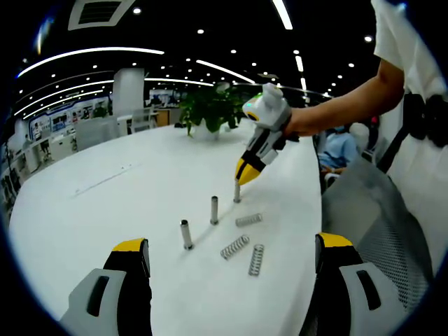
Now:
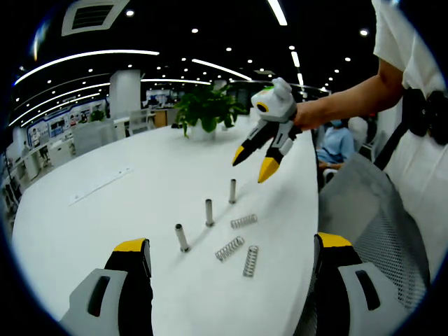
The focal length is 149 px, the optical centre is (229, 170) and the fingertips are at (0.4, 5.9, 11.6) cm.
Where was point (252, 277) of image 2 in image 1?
[258, 276]
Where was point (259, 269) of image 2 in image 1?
[264, 268]
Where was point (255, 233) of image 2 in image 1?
[260, 232]
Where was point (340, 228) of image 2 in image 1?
[342, 231]
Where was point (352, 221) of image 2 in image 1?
[354, 224]
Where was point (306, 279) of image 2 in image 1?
[309, 280]
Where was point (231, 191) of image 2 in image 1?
[236, 190]
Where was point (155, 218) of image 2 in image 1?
[157, 215]
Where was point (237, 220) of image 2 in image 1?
[242, 219]
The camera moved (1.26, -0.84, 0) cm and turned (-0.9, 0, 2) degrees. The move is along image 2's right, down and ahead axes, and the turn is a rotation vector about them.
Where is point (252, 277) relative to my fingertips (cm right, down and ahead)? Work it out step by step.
In image 1: (258, 276)
Lens distortion: too large to triangulate
Estimated depth ≈ 17.6 cm
Right of the camera ≈ 3.4 cm
Down from the camera ≈ 15.7 cm
Offset = (right, down, depth) - fingertips = (3.4, 15.7, 17.6) - (0.4, 5.9, 11.6) = (3.0, 9.8, 6.0) cm
Between the fingers? no
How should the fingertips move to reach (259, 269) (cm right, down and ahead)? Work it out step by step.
In image 1: (264, 268)
Lens distortion: too large to triangulate
Estimated depth ≈ 18.8 cm
Right of the camera ≈ 4.6 cm
Down from the camera ≈ 15.2 cm
Offset = (right, down, depth) - fingertips = (4.6, 15.2, 18.8) - (0.4, 5.9, 11.6) = (4.2, 9.3, 7.2) cm
Between the fingers? no
